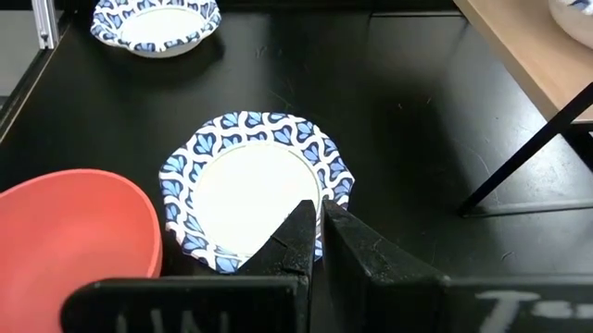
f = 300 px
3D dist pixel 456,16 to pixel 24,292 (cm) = 73.3
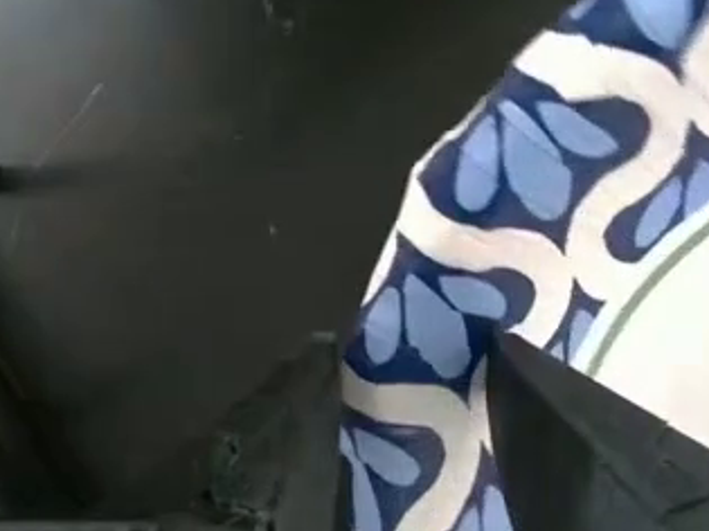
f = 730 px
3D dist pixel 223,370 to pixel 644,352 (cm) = 8.9
